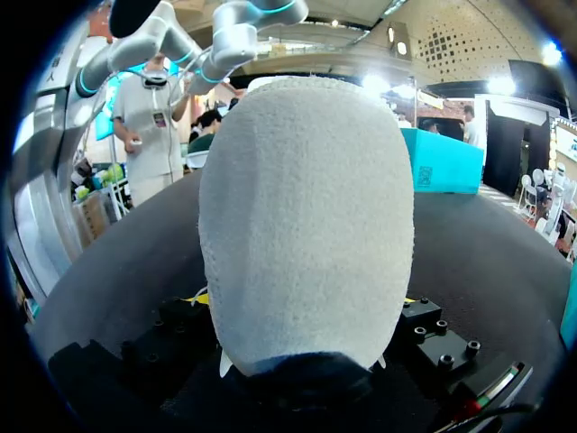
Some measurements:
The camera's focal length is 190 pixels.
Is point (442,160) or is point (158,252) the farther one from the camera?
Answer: Point (442,160).
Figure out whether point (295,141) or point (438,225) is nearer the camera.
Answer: Point (295,141).
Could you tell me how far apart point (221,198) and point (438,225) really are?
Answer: About 28.7 centimetres.
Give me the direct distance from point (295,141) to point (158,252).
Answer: About 23.0 centimetres.
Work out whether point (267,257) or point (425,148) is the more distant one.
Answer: Point (425,148).
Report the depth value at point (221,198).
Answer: About 4.9 centimetres.
